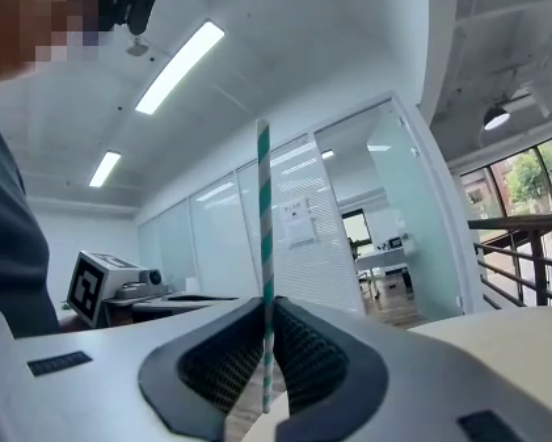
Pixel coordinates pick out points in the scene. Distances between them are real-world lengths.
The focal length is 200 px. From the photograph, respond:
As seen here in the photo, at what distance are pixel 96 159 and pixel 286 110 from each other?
3.718m

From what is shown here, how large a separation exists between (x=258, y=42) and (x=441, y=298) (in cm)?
341.3

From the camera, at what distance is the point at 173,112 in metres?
2.491

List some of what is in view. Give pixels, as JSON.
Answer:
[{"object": "straw", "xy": [264, 251]}]

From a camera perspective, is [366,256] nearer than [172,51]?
No

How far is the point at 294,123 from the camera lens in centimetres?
200.3

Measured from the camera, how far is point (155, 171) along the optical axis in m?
3.456

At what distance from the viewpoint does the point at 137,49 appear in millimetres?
929

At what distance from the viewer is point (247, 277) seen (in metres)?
2.316

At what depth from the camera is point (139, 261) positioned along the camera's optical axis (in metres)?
3.790

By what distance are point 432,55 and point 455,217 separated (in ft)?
3.999

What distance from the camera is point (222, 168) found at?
2524 mm

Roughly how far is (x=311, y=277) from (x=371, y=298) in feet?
6.955

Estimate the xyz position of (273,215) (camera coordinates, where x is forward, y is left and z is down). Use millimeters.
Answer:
(2143, 28, -55)

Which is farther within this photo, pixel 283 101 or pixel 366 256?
pixel 366 256

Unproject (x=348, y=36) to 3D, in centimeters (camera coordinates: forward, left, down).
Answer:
(160.6, -84.3, -206.1)

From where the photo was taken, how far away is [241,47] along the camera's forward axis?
5.885 feet

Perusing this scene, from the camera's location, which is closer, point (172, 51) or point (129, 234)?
point (172, 51)
